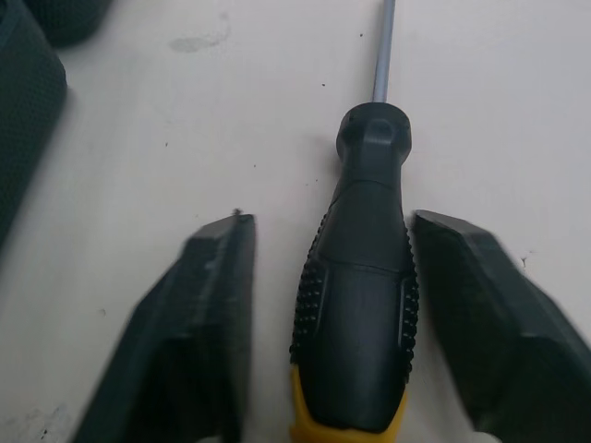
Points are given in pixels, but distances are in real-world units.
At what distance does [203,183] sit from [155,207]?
15 millimetres

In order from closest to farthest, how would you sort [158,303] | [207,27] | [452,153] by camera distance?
1. [158,303]
2. [452,153]
3. [207,27]

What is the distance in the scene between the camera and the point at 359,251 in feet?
0.25

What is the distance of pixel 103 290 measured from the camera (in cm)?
9.1

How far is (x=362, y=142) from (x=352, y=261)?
0.121ft

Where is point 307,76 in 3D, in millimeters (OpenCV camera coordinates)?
(4, -52, 129)

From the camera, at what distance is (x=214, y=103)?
123mm

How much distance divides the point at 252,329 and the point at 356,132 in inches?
2.28

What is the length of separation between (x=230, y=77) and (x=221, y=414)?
4.21 inches

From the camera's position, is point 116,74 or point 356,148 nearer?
point 356,148

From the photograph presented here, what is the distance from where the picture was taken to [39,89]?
4.05 inches

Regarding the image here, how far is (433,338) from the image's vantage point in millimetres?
88

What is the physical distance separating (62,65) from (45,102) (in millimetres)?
19

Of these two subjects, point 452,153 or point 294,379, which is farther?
point 452,153

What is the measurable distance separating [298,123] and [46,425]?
103 millimetres

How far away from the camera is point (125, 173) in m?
0.11

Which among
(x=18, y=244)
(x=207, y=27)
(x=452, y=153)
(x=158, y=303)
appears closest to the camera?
(x=158, y=303)

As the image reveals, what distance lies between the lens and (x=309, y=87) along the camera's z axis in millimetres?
127

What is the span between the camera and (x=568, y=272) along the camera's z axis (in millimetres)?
99

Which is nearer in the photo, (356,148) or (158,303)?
(158,303)

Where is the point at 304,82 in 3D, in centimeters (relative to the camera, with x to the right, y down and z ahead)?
(0.3, -4.9, 12.8)

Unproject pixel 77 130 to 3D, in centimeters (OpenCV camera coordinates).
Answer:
(-7.0, -2.9, 11.5)

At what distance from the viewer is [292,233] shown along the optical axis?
0.10 m
